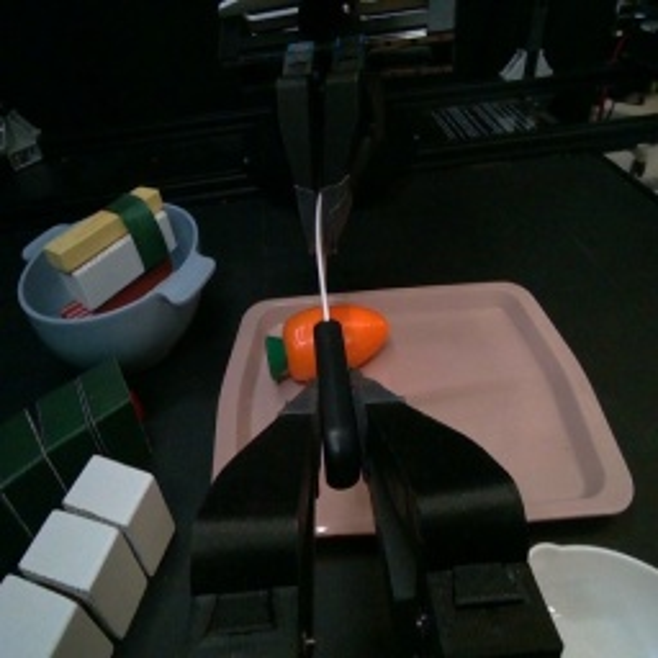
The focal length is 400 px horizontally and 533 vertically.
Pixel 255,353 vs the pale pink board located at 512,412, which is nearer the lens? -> the pale pink board located at 512,412
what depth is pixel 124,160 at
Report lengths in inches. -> 26 inches
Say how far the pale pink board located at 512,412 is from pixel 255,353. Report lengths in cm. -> 19 centimeters
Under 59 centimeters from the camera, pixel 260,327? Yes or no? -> yes
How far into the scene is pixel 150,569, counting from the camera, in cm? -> 21 centimeters
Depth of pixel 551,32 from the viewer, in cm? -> 69 centimeters
